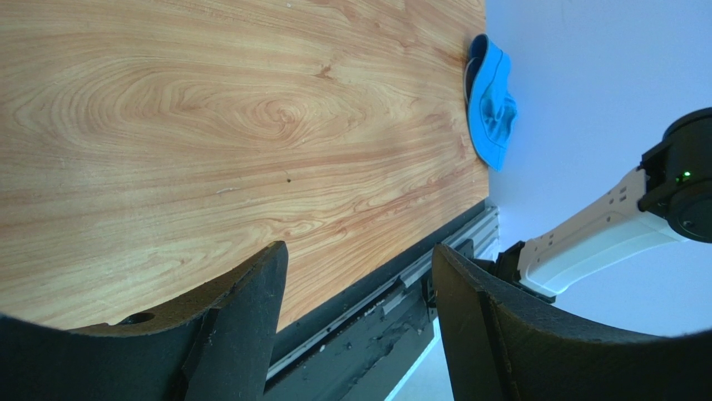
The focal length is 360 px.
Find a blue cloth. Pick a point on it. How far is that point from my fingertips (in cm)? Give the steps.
Where the fingertips would meet: pixel (359, 250), depth ≈ 14.9 cm
Blue cloth: pixel (490, 102), depth ≈ 64.9 cm
Forward = object depth − fingertip depth = 64.9 − 14.9 = 50.0 cm
Right of the fingertips ≈ 23.5 cm
Down from the fingertips ≈ -20.2 cm
Distance = √(forward² + right² + down²) = √(50.0² + 23.5² + (-20.2)²) = 58.8 cm
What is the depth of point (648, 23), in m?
0.615
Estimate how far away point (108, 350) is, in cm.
4.5
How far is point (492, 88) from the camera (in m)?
0.637
